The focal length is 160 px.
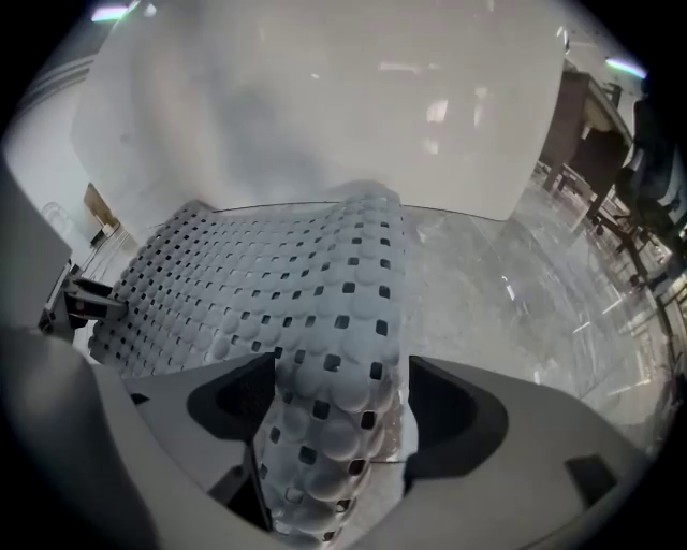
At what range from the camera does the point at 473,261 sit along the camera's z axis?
0.177 m

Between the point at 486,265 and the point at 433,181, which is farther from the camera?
the point at 433,181

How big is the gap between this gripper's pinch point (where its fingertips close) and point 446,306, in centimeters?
12.4

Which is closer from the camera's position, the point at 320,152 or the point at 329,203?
the point at 320,152

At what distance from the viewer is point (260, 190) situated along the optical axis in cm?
27.1

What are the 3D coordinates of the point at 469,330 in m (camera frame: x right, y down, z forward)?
(0.127, 0.051, 0.130)

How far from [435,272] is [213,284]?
0.235 metres

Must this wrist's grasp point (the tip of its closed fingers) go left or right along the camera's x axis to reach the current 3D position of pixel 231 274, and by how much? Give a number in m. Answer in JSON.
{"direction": "left", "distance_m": 0.096}

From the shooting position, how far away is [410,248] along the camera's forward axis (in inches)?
7.69

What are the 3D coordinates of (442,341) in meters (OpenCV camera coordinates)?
(0.094, 0.057, 0.129)

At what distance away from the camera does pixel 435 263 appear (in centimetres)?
17.8

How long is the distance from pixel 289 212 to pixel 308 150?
107 millimetres

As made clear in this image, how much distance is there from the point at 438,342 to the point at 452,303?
0.046 metres

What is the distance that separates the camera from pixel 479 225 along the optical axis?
22.3 centimetres

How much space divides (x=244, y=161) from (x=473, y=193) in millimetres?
403

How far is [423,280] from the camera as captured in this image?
6.52 inches

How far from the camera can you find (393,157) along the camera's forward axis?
0.199m

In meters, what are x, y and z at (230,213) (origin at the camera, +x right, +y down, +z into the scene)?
(-0.244, -0.146, 0.306)

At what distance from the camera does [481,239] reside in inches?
7.99

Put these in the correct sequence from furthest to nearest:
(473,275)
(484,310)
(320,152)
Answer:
(320,152)
(473,275)
(484,310)

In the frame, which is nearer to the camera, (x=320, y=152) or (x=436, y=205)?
(x=320, y=152)

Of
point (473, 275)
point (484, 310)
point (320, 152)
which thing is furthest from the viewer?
point (320, 152)

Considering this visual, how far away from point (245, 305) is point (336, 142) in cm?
24.4

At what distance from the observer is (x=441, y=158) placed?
183 millimetres

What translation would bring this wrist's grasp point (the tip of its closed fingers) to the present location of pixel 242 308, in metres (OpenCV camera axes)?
(-0.073, -0.028, 0.013)

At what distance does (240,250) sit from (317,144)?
19.2 cm
